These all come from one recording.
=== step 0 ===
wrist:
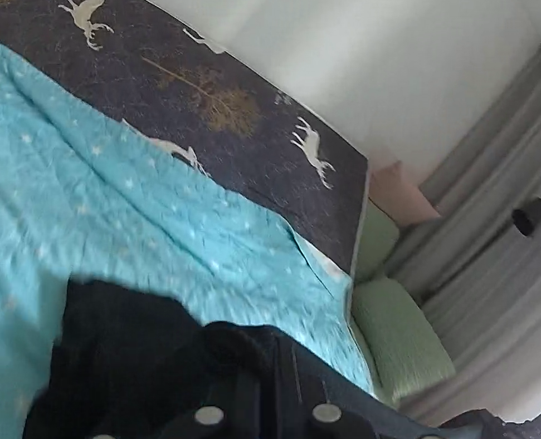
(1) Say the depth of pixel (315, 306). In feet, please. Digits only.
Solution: 3.6
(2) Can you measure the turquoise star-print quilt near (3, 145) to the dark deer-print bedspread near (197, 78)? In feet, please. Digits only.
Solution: 2.2
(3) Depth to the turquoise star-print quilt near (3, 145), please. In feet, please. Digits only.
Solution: 1.8
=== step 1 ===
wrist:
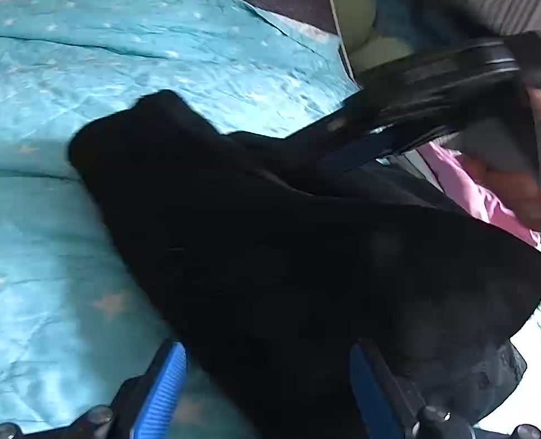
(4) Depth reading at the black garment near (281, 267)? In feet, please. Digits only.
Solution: 0.6
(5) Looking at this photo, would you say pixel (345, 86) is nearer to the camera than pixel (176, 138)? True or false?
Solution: false
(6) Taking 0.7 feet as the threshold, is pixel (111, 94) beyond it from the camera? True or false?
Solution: true
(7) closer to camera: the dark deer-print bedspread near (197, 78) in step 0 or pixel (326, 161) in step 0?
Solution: dark deer-print bedspread near (197, 78) in step 0
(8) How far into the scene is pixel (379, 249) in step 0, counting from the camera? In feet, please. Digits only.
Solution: 5.2
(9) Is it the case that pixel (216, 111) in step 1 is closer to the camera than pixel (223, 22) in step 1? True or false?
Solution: true
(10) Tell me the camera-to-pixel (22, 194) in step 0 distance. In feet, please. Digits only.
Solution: 1.7
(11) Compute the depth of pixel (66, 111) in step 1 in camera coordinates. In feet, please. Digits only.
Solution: 1.1
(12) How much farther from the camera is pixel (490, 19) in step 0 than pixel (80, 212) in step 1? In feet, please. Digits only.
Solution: 3.5
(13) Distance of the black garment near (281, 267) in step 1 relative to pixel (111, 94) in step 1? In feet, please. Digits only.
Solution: 1.1
